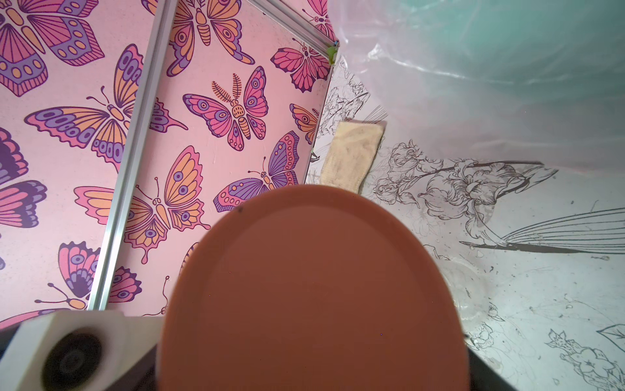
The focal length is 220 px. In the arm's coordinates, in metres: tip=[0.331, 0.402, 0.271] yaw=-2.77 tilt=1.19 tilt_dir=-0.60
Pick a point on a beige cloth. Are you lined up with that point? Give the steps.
Beige cloth: at (352, 151)
Spot straight below the gripper: (510, 305)
Error right in the image: about -0.181 m
Error up in the image: about 0.266 m
Image right, in the arm's axes = (cos(yaw), sin(yaw)) = (cos(-2.77), sin(-2.77)) = (-0.932, -0.363)
Image up, in the arm's axes = (-sin(yaw), cos(yaw)) = (0.363, -0.932)
Move = error right * image right + error up * image up = -0.181 * (-0.932, -0.363) + 0.266 * (0.363, -0.932) = (0.265, -0.182) m
Target = tip + move = (0.331, 0.402) + (0.265, -0.182) = (0.596, 0.220) m
Distance to move = sqrt(0.265^2 + (-0.182)^2) = 0.321 m
Lined up (within 0.02 m)? 0.321 >= 0.02, so no
